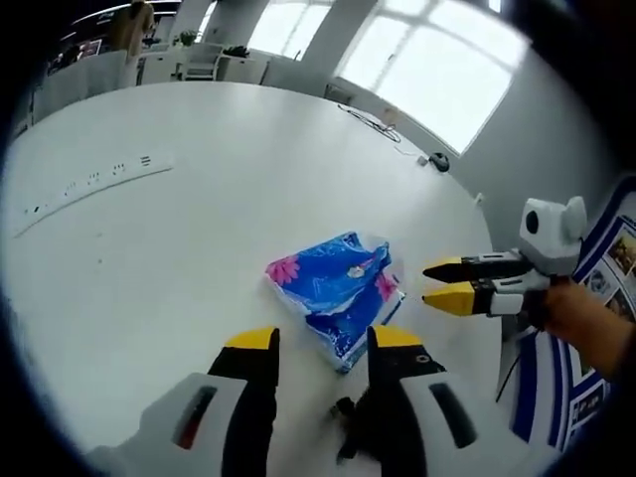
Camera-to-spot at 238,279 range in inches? Approximately 6.6 in.
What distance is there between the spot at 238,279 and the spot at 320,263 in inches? Approximately 3.0 in.
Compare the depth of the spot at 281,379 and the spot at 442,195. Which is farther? The spot at 442,195.
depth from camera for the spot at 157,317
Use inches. Approximately 4.4 in.
